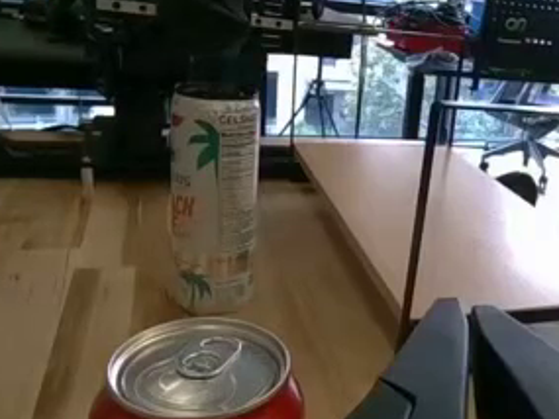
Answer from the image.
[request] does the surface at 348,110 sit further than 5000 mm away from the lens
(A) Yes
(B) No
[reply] B
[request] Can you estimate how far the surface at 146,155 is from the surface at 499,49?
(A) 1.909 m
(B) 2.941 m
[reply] A
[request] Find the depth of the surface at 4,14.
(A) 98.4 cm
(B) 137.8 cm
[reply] B
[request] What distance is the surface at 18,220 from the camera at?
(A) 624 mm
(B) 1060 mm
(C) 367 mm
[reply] A
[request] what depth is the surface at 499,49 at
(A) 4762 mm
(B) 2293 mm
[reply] B
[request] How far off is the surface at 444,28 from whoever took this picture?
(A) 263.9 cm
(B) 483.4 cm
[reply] A
